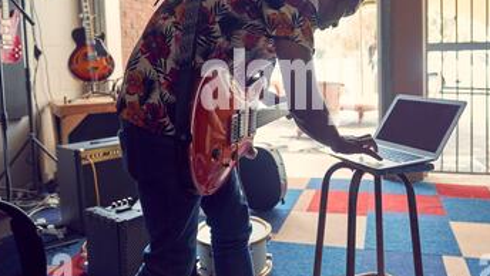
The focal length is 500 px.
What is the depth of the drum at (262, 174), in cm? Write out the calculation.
Endpoints: (262, 144), (262, 212)
Actual size ≈ 39.1 cm
Apparent size = 212 − 144 = 68 px
Depth = focal length × actual size / apparent size = 500 × 39.1 / 68 = 287.5 cm
